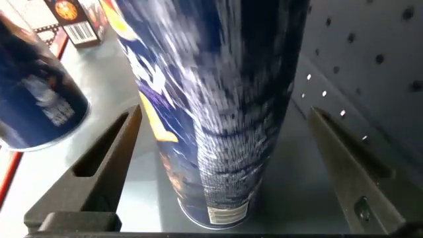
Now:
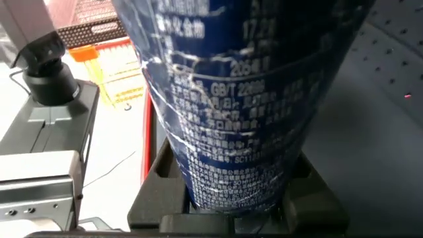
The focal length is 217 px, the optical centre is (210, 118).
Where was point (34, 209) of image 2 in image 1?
out of view
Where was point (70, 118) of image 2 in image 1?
out of view
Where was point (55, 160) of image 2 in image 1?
out of view
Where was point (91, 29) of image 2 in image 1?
hidden
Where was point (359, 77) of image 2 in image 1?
hidden
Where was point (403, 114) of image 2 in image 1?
[300, 121]
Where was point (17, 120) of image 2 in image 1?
out of view
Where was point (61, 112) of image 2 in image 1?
out of view
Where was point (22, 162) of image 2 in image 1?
out of view
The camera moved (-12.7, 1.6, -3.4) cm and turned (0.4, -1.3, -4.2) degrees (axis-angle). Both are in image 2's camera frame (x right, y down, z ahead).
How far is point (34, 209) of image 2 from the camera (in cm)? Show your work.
Same point in image 1: out of view, so can't triangulate
Estimated depth ≈ 34.3 cm
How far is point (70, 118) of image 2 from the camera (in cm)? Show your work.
Same point in image 1: out of view, so can't triangulate
Estimated depth ≈ 44.3 cm
